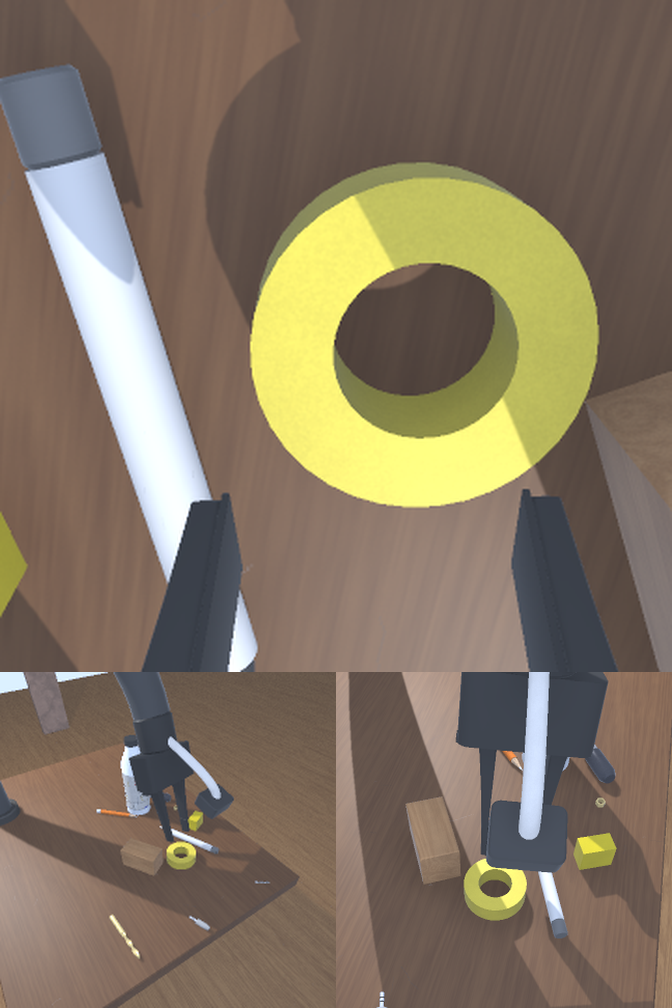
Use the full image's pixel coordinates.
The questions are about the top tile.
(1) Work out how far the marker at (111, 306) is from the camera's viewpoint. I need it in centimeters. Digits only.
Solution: 14.1
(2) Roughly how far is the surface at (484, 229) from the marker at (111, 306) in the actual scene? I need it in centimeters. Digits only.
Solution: 6.4
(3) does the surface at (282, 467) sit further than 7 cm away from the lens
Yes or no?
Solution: yes
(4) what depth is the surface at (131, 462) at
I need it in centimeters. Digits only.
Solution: 15.2
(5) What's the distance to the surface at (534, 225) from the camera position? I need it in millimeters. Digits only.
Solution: 132
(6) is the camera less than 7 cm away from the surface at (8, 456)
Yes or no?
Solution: no
